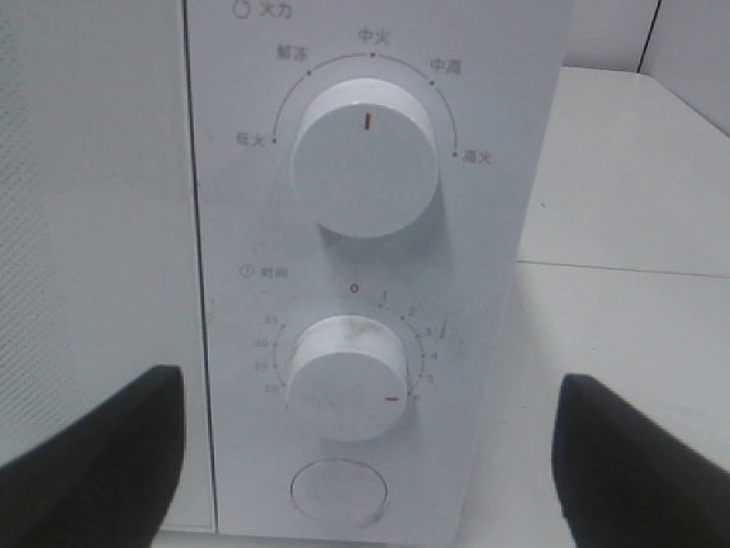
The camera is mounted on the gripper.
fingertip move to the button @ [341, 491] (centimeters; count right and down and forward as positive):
(-1, 9, 9)
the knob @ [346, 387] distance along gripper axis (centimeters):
6
